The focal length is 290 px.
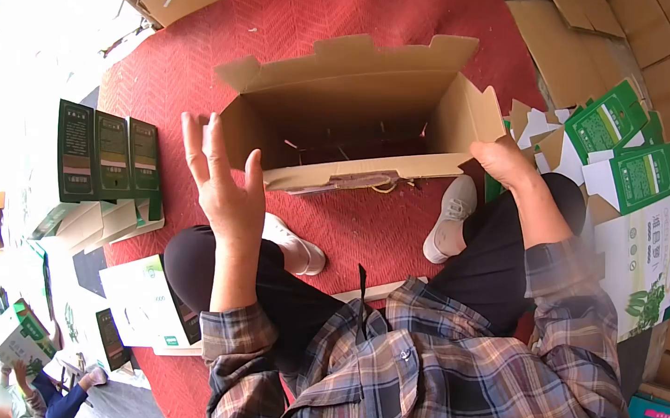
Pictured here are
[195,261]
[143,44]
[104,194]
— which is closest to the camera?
[195,261]

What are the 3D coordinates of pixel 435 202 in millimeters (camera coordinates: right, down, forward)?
(266, -18, 723)

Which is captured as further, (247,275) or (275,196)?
(275,196)

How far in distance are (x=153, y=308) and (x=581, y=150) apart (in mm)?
1185

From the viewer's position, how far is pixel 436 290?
42.3 cm

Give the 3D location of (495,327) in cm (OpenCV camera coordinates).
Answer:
(25.0, 19.0, 37.2)

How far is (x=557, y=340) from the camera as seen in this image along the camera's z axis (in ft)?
0.69

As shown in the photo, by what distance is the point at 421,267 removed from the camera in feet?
2.38

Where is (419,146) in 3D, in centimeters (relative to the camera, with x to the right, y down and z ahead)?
(23.1, -17.2, 74.7)

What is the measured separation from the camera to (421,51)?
0.33 m

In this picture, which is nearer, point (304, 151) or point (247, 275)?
point (247, 275)

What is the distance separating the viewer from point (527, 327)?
37.3 centimetres

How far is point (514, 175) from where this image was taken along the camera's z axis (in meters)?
0.30

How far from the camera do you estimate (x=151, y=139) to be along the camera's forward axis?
78.2 cm

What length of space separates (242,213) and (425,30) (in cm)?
75.9

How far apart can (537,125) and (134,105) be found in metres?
1.34

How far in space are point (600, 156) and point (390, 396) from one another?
65.6cm

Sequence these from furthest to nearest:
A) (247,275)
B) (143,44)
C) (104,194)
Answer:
(143,44) > (104,194) > (247,275)

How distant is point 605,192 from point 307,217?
75.8 centimetres

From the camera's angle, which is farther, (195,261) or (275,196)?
(275,196)

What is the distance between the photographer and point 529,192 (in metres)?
0.29

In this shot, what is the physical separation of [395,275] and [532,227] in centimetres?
47.7

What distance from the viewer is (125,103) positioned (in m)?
0.85
